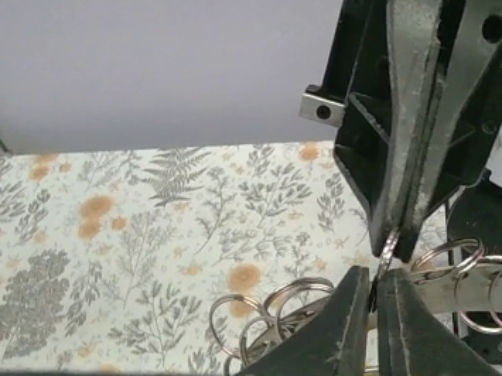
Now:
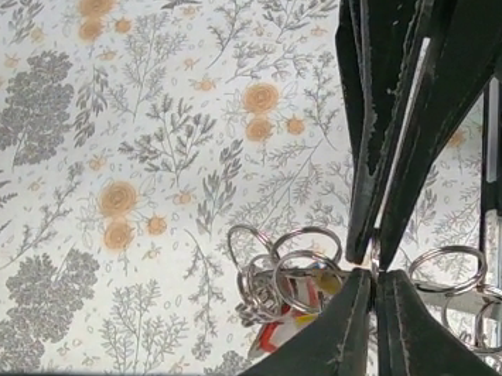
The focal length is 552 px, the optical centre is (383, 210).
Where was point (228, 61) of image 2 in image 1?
[214, 247]
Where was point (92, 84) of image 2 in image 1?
[87, 276]
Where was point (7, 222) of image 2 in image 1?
out of view
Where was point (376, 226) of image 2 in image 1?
moved
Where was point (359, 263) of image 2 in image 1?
moved
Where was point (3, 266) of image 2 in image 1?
out of view
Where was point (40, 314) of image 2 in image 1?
out of view
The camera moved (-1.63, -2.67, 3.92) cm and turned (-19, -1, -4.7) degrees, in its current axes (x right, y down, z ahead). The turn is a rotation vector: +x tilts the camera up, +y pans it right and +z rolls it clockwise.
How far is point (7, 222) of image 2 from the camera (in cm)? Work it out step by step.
Same point in image 1: out of view, so can't triangulate
Estimated depth ~ 55.3 cm
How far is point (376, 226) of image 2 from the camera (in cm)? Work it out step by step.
Same point in image 1: it moved, so can't triangulate
Estimated depth ~ 14.5 cm
